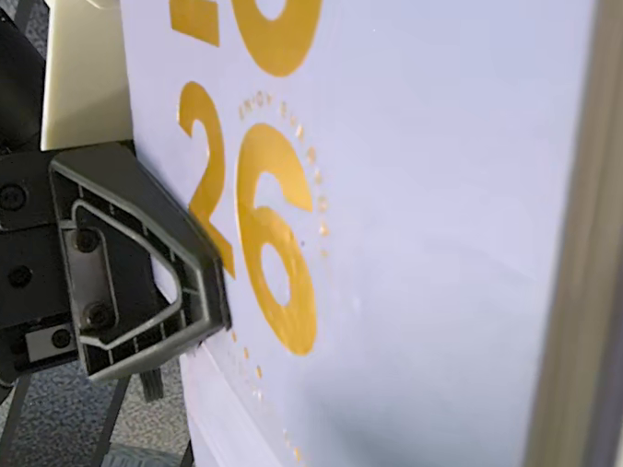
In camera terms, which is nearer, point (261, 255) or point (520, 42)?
point (520, 42)

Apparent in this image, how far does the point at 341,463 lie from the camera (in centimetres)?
10.3

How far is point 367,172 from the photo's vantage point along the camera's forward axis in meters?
0.078

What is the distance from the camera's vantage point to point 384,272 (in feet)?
0.258

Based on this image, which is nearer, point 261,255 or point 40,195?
point 261,255

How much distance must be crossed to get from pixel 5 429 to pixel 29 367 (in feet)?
1.797

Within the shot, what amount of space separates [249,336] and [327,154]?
5.5 centimetres

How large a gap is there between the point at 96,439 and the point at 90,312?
574 millimetres

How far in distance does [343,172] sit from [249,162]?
0.033 meters

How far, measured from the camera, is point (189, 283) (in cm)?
14.7

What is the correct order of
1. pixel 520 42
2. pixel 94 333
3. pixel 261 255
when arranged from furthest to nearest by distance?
1. pixel 94 333
2. pixel 261 255
3. pixel 520 42

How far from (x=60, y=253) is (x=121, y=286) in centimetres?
2.8

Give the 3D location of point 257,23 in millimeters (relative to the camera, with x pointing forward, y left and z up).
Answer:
(99, 8, 32)

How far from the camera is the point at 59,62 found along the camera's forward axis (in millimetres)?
183

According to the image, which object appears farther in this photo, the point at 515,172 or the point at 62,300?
the point at 62,300

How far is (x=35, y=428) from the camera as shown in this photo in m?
0.687

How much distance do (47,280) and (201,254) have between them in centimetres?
7.9

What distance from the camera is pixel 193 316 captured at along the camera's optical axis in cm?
14.8

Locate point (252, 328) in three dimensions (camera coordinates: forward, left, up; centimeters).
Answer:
(12.8, 1.1, -1.8)

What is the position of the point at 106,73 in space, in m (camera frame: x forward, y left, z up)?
(0.185, 0.060, 0.045)

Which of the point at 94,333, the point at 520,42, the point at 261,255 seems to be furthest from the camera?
the point at 94,333

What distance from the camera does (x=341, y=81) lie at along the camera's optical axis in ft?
0.258

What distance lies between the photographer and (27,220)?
0.622 ft
